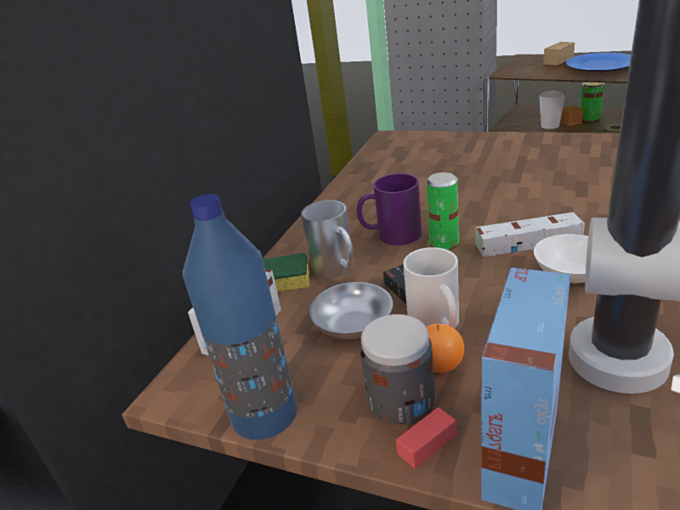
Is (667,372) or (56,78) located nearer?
(667,372)

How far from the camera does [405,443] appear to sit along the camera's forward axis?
2.094 feet

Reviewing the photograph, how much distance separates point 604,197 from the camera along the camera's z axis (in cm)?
111.2

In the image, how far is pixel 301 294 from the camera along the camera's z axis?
3.155 ft

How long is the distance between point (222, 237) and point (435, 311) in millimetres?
354

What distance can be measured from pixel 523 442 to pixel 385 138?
44.80 inches

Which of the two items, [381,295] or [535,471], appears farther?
[381,295]

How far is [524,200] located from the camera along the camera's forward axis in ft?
3.757

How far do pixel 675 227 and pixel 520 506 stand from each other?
1.094 ft

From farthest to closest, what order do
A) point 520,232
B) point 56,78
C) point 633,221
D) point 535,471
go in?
point 520,232, point 56,78, point 633,221, point 535,471

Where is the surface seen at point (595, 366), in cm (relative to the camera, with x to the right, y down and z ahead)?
(31.3, 13.7, 69.2)

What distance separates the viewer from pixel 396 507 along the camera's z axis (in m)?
1.364

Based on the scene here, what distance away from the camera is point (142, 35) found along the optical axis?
102.9cm

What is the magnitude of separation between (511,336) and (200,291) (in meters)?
0.313

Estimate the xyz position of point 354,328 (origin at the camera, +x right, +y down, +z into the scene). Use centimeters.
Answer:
(2.1, 11.2, 85.9)

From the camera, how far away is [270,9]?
142.4 cm

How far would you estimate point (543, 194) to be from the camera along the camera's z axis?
45.54 inches

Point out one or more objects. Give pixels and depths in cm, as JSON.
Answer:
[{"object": "box", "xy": [426, 437], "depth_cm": 64.1}, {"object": "mug", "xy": [328, 238], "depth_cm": 95.2}, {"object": "can", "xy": [443, 211], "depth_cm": 97.3}]
